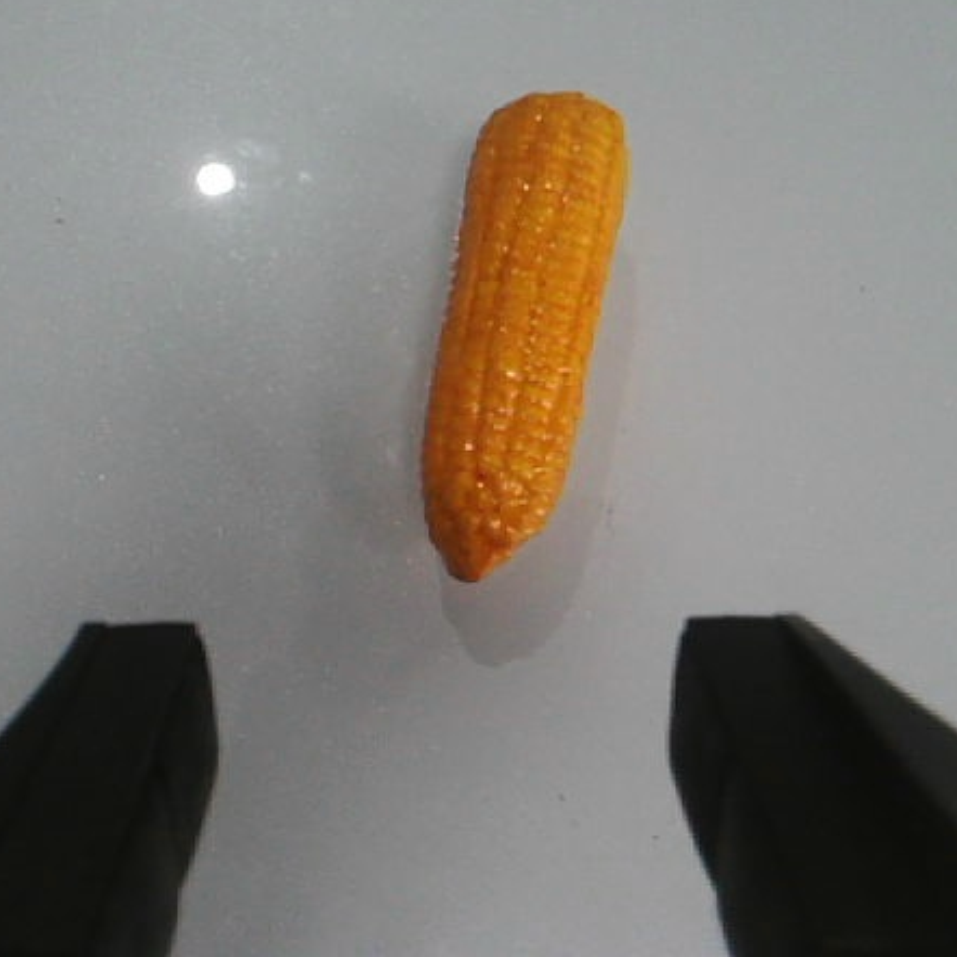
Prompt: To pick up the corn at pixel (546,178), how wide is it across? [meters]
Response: Best guess: 0.038 meters.

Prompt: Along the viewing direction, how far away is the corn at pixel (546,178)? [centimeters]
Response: Close to 27.9 centimeters.

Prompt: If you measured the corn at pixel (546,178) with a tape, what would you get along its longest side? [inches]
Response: Somewhere around 5.2 inches.

